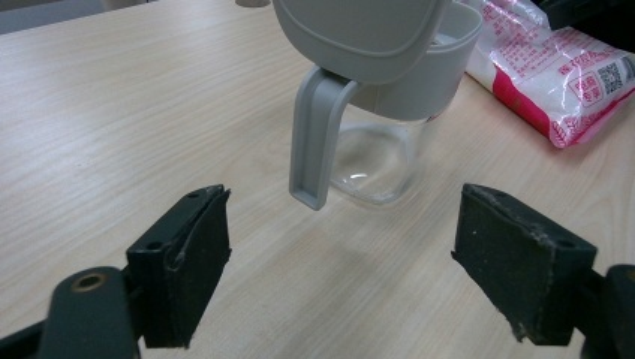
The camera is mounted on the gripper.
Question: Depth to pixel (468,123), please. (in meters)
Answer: About 0.28 m

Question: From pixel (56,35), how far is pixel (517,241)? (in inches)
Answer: About 18 in

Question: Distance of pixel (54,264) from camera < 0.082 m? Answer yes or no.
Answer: No

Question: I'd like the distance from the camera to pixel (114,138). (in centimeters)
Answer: About 24 cm

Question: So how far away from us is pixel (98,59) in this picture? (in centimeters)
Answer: About 32 cm

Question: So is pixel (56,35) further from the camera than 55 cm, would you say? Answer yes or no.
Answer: No

